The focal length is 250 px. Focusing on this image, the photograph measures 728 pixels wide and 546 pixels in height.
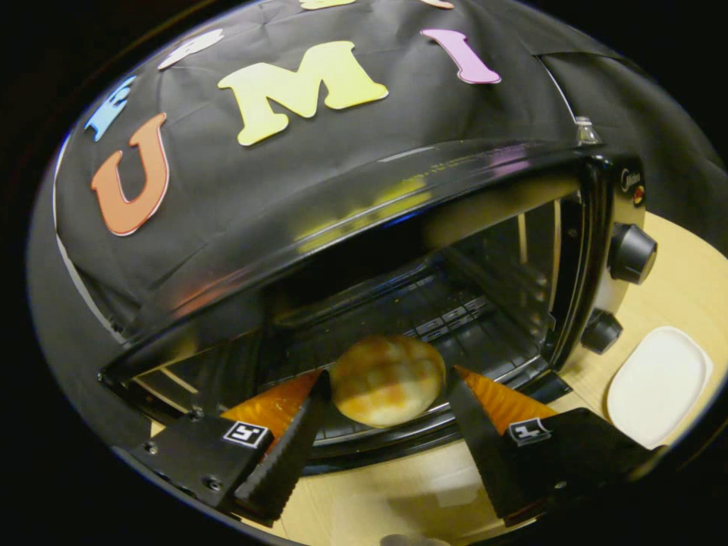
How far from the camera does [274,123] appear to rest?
0.382 m

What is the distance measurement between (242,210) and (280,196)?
87mm

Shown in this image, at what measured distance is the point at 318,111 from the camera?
1.282 ft

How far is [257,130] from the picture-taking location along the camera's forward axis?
0.376 meters

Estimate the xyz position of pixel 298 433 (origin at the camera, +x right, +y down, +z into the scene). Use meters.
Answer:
(-0.030, 0.076, 0.079)

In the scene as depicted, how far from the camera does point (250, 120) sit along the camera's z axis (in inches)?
14.22

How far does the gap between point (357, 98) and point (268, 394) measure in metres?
0.572

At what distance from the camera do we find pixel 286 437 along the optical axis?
0.071 m

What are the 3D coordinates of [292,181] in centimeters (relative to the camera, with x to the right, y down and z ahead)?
(-14.8, -20.8, 44.4)

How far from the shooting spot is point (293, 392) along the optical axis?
0.370ft

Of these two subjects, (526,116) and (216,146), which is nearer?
(216,146)

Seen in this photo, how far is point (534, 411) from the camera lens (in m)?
0.070

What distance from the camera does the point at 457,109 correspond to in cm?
42.5

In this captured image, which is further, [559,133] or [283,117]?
[559,133]

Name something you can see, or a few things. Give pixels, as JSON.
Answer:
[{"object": "wire rack", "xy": [430, 315]}, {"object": "white dish", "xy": [657, 382]}, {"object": "wooden table", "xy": [695, 289]}, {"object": "electric oven", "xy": [430, 251]}]

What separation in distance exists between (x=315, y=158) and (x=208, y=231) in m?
0.282

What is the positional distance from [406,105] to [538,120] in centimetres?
46.1
